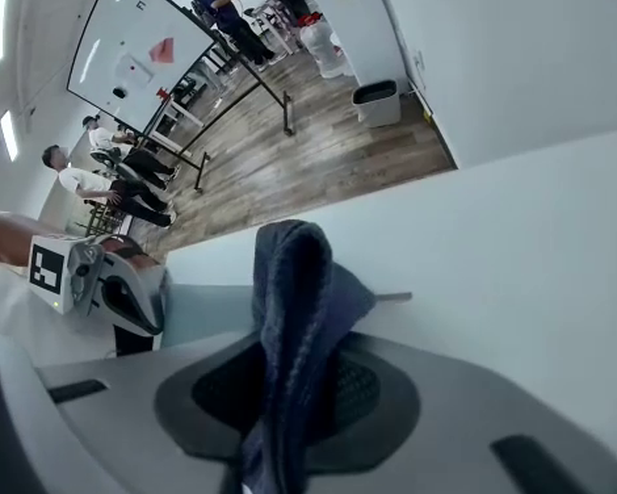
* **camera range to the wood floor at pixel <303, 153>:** 1231 millimeters
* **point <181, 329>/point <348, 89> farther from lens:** point <348, 89>
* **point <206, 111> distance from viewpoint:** 2394 millimeters
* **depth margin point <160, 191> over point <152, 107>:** 1141 millimeters
